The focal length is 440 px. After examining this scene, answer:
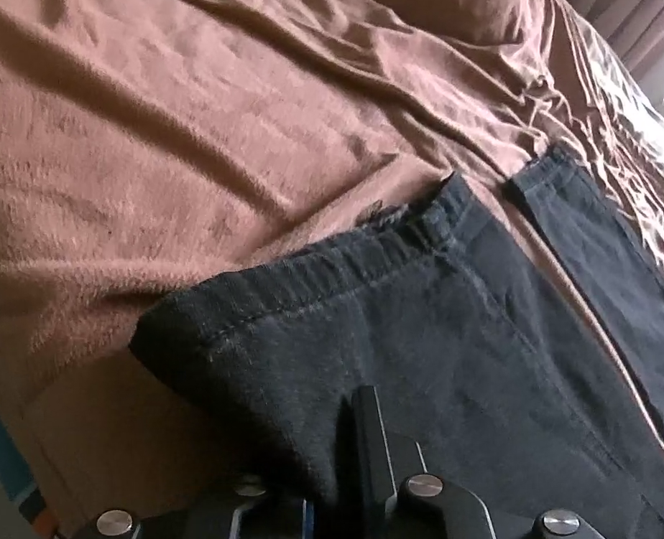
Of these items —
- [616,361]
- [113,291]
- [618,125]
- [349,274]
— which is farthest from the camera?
[618,125]

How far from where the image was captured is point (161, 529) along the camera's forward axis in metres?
0.065

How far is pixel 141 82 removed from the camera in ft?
0.559

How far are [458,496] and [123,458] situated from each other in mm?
81

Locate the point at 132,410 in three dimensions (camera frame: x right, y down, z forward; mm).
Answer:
(-52, 36, 103)

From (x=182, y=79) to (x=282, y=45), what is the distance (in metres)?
0.101

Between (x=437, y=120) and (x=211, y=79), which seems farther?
(x=437, y=120)

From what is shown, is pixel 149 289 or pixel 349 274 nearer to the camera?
pixel 149 289

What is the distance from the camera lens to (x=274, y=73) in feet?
0.782

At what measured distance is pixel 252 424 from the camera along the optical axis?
9.0 centimetres

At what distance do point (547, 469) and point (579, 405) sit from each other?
2.30 inches

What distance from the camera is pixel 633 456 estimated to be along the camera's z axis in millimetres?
209

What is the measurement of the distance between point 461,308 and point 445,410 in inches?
2.00

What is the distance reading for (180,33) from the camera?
0.212 m

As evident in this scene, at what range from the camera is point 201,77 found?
0.647ft

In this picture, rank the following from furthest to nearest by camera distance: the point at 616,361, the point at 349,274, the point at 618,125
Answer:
the point at 618,125, the point at 616,361, the point at 349,274

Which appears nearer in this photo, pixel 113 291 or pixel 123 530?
pixel 123 530

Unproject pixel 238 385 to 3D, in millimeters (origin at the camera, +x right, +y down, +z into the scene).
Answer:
(-21, 26, 95)

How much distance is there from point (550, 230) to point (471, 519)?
1.005 ft

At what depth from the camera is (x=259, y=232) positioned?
15.8cm

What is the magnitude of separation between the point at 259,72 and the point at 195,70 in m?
0.044

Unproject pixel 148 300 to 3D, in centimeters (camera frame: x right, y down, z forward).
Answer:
(-5.3, 0.9, 12.0)

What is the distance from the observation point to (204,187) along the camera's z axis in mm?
154
